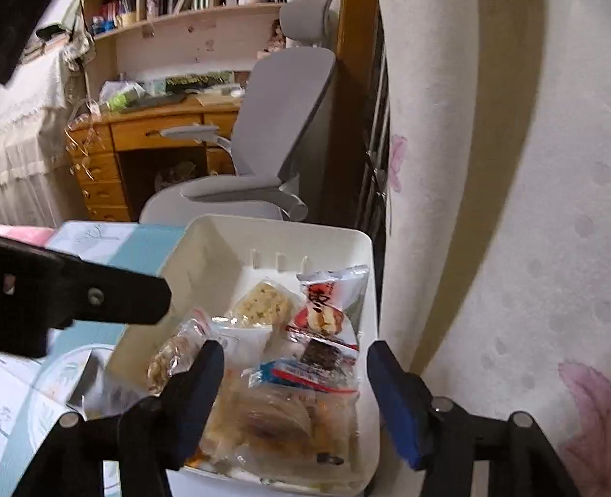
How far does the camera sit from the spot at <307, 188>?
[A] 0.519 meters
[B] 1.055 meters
B

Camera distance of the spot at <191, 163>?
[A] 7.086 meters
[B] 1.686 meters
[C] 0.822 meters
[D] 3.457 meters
B

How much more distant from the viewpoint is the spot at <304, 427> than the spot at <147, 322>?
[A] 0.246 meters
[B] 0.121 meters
B

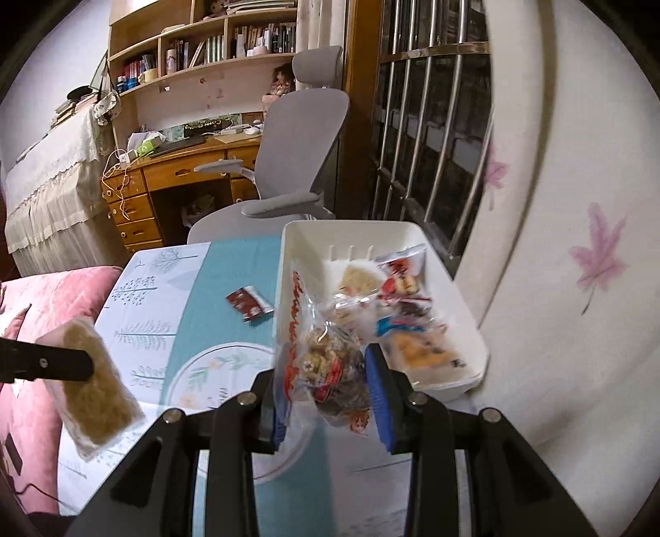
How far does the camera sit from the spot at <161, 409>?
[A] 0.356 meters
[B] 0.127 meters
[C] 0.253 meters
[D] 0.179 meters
C

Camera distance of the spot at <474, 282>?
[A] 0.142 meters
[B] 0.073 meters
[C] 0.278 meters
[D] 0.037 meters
C

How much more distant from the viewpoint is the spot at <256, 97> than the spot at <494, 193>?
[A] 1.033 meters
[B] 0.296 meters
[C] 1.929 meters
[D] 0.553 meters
A

